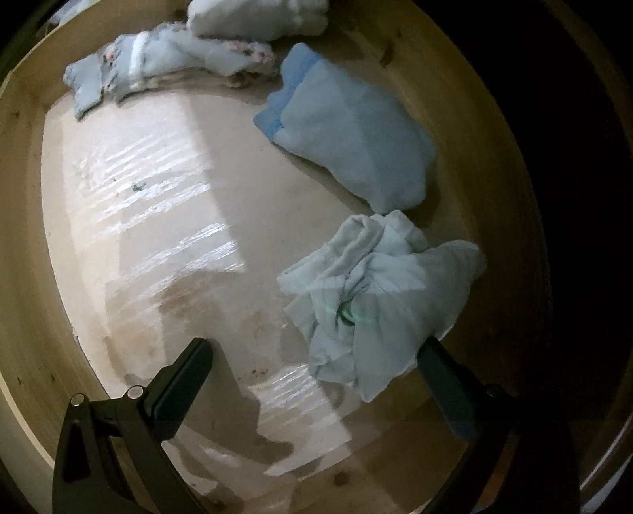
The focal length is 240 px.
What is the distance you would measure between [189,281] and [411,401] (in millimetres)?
173

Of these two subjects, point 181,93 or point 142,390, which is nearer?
point 142,390

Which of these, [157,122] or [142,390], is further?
[157,122]

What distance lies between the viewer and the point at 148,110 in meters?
0.10

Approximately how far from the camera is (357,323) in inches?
3.92

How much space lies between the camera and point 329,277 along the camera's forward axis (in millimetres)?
104

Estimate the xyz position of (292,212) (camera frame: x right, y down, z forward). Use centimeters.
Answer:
(-1.3, -3.1, 13.1)

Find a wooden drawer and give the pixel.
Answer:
(23,221)

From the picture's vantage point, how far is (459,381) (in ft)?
0.23

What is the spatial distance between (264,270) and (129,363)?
100mm

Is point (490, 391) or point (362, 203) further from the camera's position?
point (362, 203)

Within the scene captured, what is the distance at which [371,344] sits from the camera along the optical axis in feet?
0.32

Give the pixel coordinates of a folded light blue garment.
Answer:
[348,134]

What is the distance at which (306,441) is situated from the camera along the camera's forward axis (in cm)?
13.3

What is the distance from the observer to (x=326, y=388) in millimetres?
137

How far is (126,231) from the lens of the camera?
10.4cm

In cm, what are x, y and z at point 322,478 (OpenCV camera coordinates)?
(0.5, 15.3, 13.0)

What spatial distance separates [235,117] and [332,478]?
0.822ft

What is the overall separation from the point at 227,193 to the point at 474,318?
0.651ft
